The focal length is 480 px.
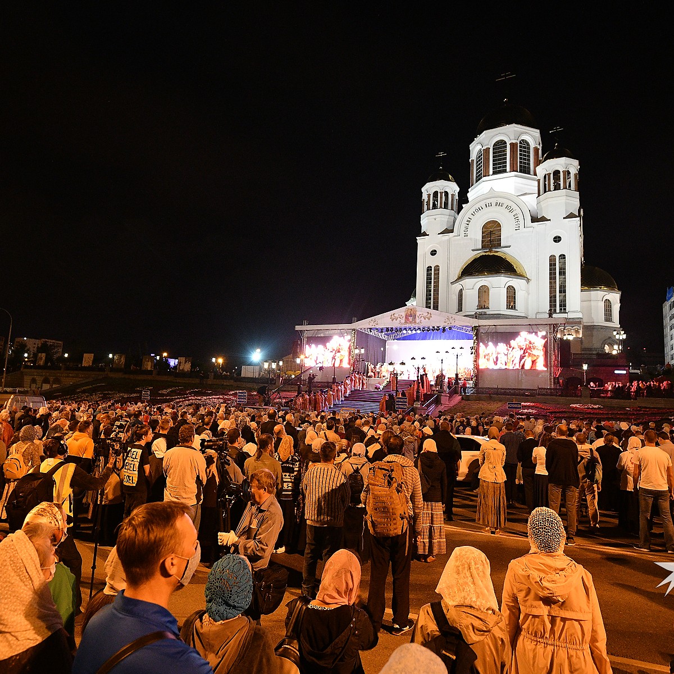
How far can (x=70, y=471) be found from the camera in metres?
4.73

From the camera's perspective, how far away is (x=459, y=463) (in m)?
11.2

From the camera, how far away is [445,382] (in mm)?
31312

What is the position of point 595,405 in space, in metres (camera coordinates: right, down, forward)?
(13.44, 3.55, 24.86)

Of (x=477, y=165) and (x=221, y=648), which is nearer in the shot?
(x=221, y=648)

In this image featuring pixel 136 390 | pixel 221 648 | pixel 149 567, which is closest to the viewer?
pixel 149 567

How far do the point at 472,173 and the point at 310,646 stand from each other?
50016mm

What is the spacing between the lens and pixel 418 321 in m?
31.2

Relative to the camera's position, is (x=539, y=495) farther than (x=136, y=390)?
No

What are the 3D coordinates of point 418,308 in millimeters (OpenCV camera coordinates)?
(5313, -1894, 31312)

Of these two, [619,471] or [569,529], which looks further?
[619,471]

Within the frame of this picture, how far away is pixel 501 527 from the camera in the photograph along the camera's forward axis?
7762mm

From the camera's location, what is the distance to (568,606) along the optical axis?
2680 mm

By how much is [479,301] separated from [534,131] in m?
18.8

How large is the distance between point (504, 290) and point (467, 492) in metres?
28.2

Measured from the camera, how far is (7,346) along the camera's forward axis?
123 ft

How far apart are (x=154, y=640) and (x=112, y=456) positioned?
683 centimetres

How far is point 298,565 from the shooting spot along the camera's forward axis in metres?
6.04

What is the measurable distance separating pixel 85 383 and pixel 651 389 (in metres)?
40.5

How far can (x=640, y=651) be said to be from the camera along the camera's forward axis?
407 cm

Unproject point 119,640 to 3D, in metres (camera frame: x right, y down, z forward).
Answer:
(-0.68, 0.94, 1.49)

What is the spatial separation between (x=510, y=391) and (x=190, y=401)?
2099cm

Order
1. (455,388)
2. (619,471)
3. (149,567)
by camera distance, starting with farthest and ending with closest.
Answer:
(455,388), (619,471), (149,567)
